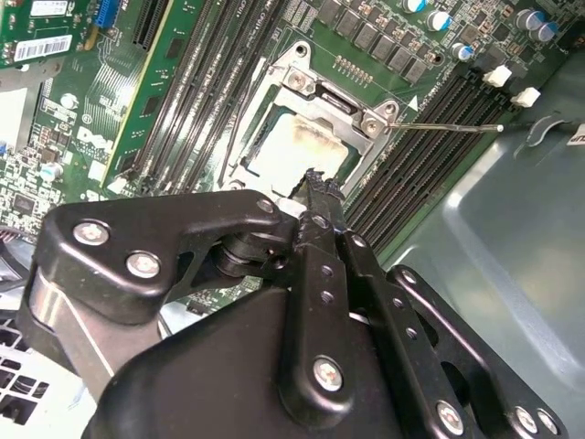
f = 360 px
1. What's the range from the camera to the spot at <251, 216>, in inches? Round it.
4 in
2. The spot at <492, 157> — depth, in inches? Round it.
8 in
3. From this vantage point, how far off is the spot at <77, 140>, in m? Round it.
0.20 m
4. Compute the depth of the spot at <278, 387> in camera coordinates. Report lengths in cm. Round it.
6 cm
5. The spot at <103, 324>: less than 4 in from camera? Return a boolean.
True
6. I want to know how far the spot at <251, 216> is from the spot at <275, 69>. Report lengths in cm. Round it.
11 cm
